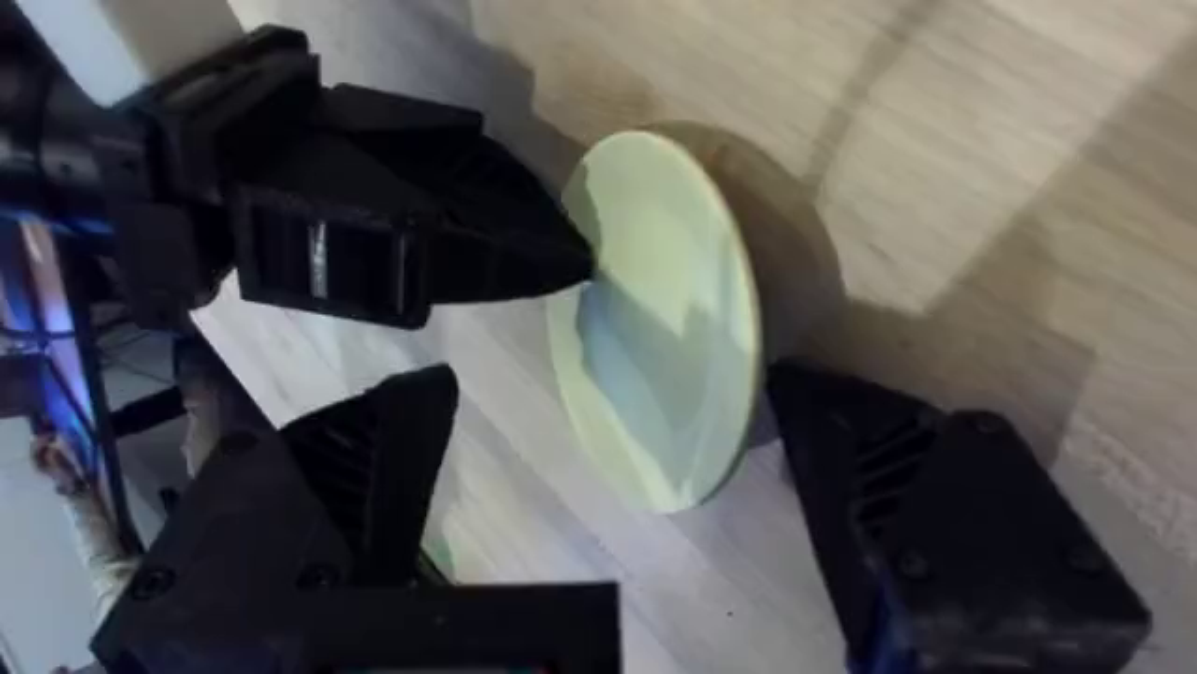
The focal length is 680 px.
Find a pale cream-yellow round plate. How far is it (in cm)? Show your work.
Pixel: (655, 328)
Opposite edges: (654, 135), (654, 510)
Apparent size = 510 − 135 = 375 px
Physical size ≈ 11.4 cm
Depth = focal length × physical size ÷ apparent size = 680 × 11.4 ÷ 375 = 20.7 cm
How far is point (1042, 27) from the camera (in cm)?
14.0
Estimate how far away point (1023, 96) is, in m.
0.146
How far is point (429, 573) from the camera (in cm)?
42.3
